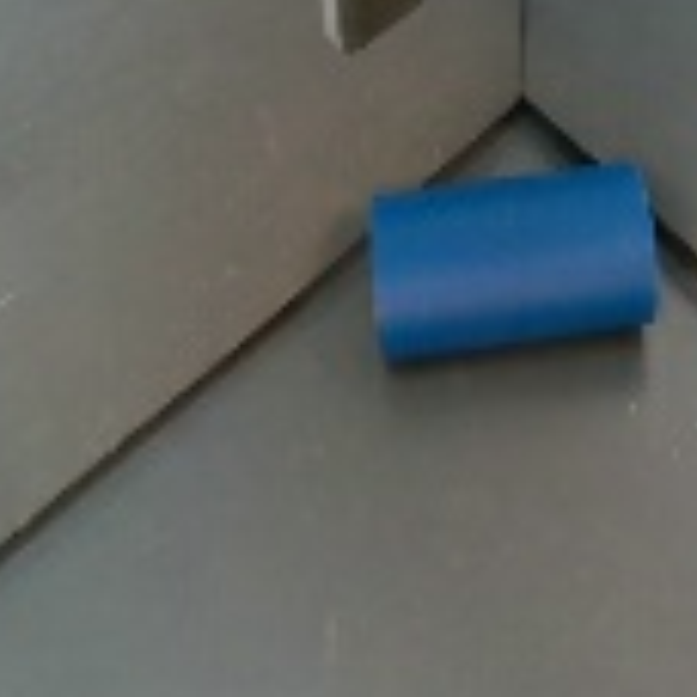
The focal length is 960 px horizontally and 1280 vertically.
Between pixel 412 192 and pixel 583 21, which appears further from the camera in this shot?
pixel 583 21

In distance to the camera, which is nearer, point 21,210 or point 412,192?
point 21,210

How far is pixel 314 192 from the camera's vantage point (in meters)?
0.368

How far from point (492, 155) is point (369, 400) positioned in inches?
4.12

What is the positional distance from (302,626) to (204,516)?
1.88 inches

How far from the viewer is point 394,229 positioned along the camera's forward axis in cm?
34.0

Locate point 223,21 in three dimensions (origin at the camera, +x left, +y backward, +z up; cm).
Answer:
(4.3, -35.3, 8.7)

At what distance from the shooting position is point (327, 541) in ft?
1.065

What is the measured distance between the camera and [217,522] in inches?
13.10

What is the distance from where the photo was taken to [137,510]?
1.112 ft

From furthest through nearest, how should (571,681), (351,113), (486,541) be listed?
(351,113) → (486,541) → (571,681)

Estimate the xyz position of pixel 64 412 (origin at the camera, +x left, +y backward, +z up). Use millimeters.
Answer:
(93, -337, -16)

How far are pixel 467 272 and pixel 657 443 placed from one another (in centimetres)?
8.1

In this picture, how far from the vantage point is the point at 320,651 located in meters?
0.306

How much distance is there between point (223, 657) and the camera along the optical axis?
0.309 metres

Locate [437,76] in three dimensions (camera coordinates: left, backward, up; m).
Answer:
(-0.036, -0.387, 0.082)

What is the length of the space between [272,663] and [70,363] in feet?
0.337

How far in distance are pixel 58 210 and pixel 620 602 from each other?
0.208 m

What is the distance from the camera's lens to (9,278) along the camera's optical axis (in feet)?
1.081

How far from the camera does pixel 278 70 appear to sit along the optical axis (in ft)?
1.185

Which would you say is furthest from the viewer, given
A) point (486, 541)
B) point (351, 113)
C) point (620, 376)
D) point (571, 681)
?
point (351, 113)

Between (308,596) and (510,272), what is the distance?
107 millimetres
